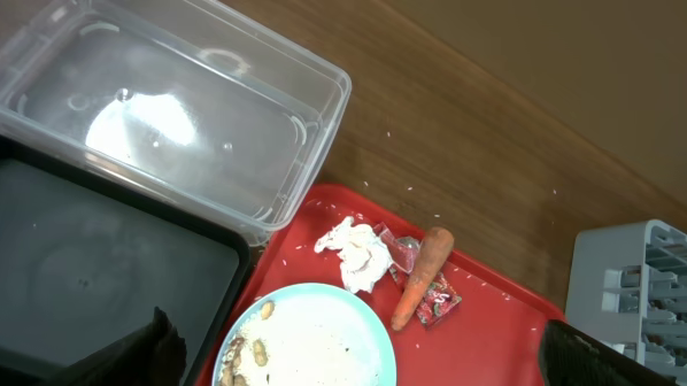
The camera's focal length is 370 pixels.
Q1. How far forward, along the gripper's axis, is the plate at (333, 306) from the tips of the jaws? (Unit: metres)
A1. 0.248 m.

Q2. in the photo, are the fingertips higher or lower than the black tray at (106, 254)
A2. Lower.

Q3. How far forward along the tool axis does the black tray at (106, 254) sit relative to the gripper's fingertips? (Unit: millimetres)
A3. 232 mm.

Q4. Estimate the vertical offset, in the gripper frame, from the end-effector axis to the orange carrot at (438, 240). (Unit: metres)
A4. Down: 0.152 m.

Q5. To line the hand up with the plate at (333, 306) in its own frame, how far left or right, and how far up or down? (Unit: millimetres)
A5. Left: 31 mm, down: 204 mm.

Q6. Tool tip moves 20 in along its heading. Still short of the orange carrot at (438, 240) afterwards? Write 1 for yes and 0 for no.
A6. 0

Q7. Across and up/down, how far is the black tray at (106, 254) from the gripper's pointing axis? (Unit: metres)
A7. Left: 0.249 m, down: 0.127 m.

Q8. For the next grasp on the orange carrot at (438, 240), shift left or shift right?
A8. Right.

